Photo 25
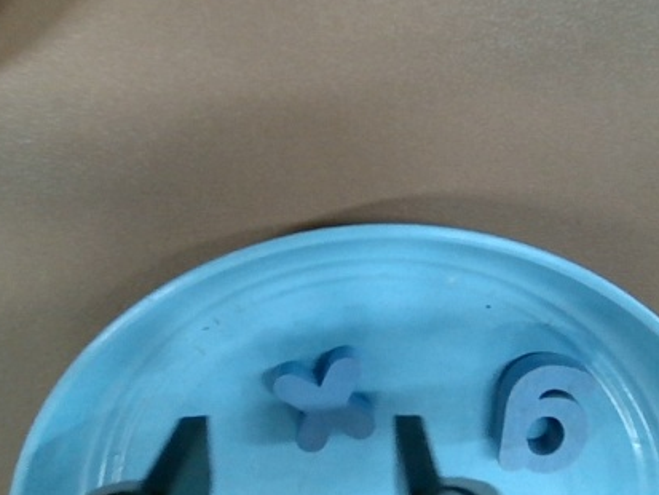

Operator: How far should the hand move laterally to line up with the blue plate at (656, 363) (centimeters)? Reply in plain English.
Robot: For the fingers to line up with the blue plate at (656, 363), the hand should shift 9.1 cm right.
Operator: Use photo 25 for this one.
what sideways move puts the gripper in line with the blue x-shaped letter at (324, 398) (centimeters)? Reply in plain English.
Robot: The off-center distance of the blue x-shaped letter at (324, 398) from the gripper centerline is 0.7 cm right.
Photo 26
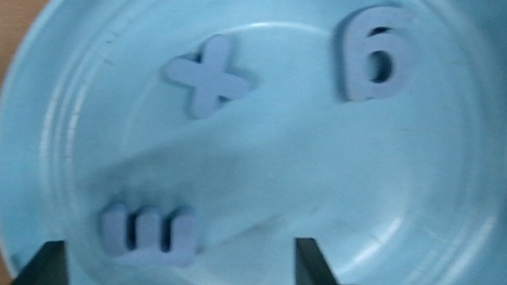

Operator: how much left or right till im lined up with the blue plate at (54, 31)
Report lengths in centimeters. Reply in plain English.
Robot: In the left-right direction, the blue plate at (54, 31) is displaced from the claw by 3.9 cm left.
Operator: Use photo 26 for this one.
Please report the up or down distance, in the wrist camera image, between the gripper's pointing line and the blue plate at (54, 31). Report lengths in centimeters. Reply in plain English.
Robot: The up/down move of the end effector in its own frame that lines it up with the blue plate at (54, 31) is 8.4 cm up.
